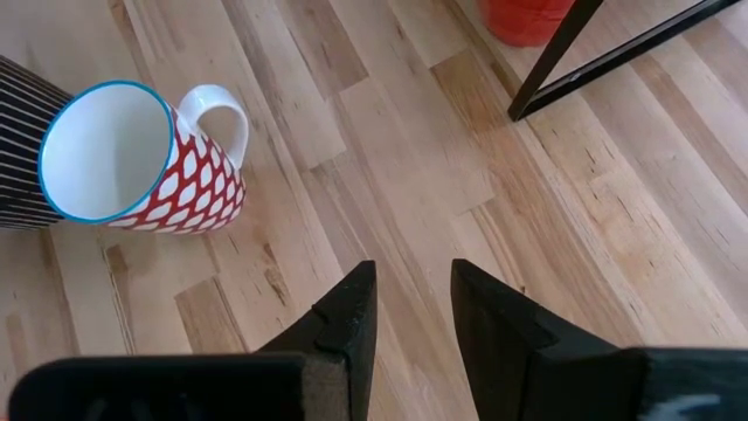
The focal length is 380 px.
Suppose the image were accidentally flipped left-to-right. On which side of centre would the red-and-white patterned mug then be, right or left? right
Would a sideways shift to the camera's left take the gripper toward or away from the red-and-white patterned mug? toward
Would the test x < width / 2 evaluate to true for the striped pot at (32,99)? yes
